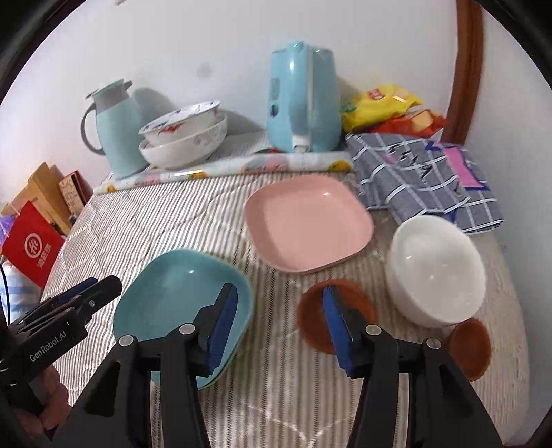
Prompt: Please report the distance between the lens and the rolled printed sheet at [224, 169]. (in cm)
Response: The rolled printed sheet at [224, 169] sits about 34.0 cm away.

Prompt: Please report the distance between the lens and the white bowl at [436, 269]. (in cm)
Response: The white bowl at [436, 269] sits about 20.5 cm away.

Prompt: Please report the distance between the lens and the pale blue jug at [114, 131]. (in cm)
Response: The pale blue jug at [114, 131] sits about 32.0 cm away.

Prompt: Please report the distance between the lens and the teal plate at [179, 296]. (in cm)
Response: The teal plate at [179, 296] sits about 21.8 cm away.

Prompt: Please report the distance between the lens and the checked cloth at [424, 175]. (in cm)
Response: The checked cloth at [424, 175] sits about 26.7 cm away.

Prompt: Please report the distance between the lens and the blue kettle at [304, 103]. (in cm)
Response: The blue kettle at [304, 103] sits about 24.6 cm away.

